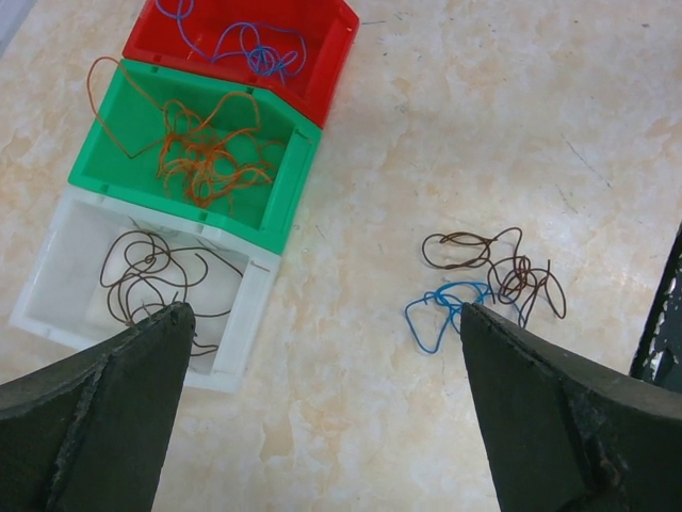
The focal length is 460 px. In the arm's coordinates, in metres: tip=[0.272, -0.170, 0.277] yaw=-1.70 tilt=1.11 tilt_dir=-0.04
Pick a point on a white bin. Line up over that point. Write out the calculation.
White bin: at (62, 314)
Going straight down, the gripper lands at: (376, 348)
Error right in the picture ~ -0.272 m
Error up in the picture ~ 0.027 m
Picture right, in the arm's axes = (cos(yaw), sin(yaw)) = (cos(-1.70), sin(-1.70)) = (-0.129, -0.992)
Picture up, in the arm's axes = (-sin(yaw), cos(yaw)) = (0.992, -0.129)
Move = error right * picture right + error up * picture up = -0.272 * (-0.129, -0.992) + 0.027 * (0.992, -0.129) = (0.062, 0.266) m
New position = tip + move = (0.272, -0.170) + (0.062, 0.266) = (0.334, 0.096) m
Length of the move = sqrt(0.062**2 + 0.266**2) = 0.273 m
Lined up already (within 0.02 m)? 0.273 >= 0.02, so no
